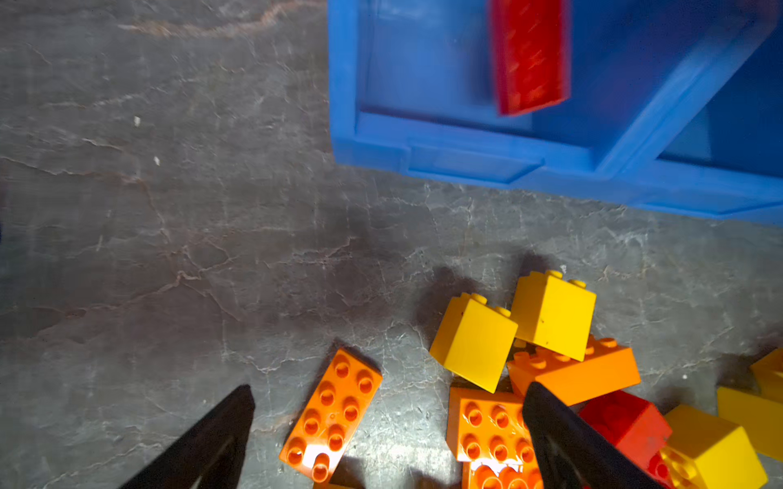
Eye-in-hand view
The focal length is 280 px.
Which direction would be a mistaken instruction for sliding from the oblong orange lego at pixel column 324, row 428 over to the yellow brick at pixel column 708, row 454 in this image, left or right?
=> Left.
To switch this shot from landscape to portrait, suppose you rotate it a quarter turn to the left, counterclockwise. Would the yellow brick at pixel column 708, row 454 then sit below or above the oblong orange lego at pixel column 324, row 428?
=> Above.
